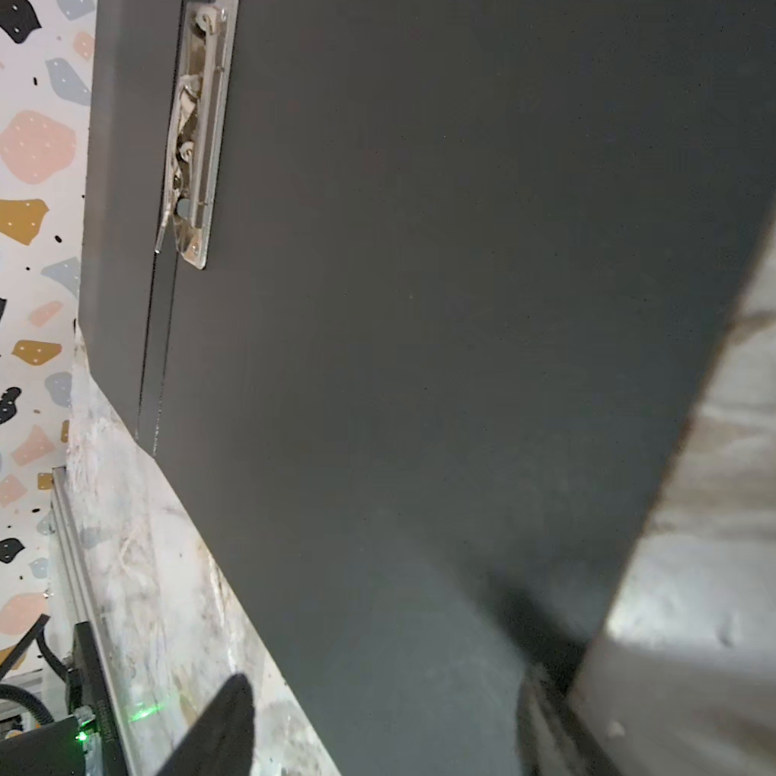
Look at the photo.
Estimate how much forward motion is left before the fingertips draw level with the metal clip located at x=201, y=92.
18.1 cm

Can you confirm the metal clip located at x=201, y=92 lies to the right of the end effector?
No

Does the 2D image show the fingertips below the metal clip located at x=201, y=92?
Yes

